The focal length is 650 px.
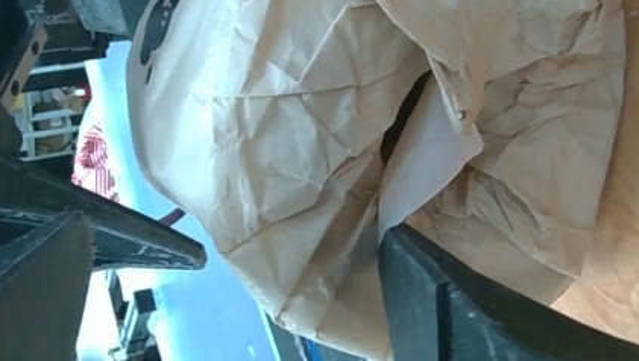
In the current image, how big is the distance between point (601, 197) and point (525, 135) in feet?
0.133

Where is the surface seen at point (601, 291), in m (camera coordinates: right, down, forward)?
(0.079, 0.031, 0.193)

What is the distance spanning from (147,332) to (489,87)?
0.839 metres

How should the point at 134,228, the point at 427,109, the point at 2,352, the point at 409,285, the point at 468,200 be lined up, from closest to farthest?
the point at 2,352 < the point at 409,285 < the point at 427,109 < the point at 468,200 < the point at 134,228

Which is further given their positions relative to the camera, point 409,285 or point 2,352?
point 409,285

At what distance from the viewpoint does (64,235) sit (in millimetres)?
124

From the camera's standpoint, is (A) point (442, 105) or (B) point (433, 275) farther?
(A) point (442, 105)

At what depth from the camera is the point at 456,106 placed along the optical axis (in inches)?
5.12

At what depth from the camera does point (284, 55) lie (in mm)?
132

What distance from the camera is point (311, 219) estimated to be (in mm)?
136

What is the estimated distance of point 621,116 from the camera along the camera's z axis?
175mm

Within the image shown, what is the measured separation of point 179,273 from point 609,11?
0.567 m

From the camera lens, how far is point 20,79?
0.773 feet

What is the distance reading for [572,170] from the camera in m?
0.166

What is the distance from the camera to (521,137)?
0.160 m

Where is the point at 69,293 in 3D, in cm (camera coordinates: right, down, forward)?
(-4.9, 2.2, 12.5)

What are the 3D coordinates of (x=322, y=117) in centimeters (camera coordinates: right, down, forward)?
(0.0, -1.3, 13.3)

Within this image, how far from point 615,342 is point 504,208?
0.080 metres

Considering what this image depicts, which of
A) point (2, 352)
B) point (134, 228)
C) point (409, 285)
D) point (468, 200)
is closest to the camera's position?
point (2, 352)

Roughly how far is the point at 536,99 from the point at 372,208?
1.99 inches

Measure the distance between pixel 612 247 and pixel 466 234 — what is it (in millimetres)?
52

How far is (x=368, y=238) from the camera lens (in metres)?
0.142

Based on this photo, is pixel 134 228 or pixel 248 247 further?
pixel 134 228
